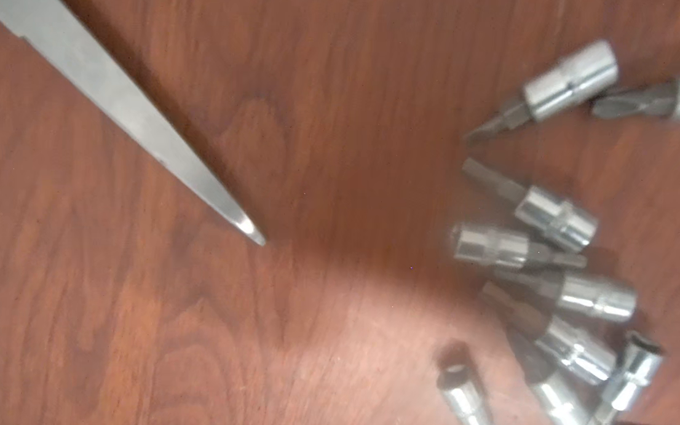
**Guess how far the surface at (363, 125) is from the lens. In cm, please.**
10.9 centimeters.

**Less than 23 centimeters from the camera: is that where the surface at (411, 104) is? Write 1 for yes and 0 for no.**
1

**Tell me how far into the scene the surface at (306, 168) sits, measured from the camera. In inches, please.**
4.5 inches.

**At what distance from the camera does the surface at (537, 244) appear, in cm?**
10.4 centimeters.

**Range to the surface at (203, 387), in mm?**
138 millimeters.

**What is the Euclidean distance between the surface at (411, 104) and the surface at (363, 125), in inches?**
0.5 inches.

